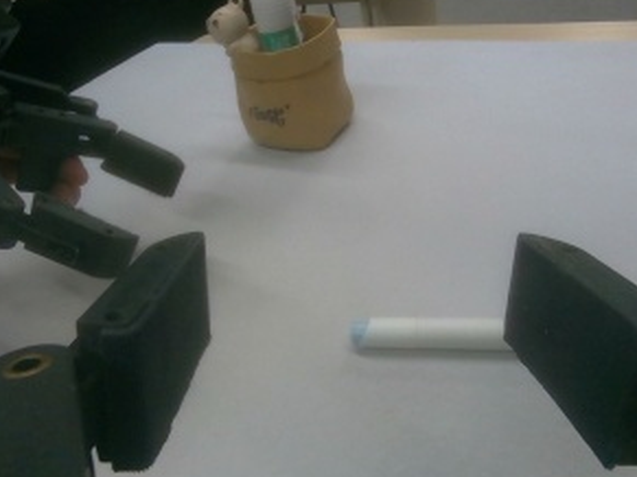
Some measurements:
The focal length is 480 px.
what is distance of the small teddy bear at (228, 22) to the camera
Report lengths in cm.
30.8 cm
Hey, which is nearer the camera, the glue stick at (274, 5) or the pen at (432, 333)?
the pen
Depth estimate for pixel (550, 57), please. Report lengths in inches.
15.1 in
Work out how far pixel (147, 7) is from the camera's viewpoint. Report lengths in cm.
137.9 cm
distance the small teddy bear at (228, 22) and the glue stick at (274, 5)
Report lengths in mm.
32 mm
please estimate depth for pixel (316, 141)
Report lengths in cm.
33.9 cm
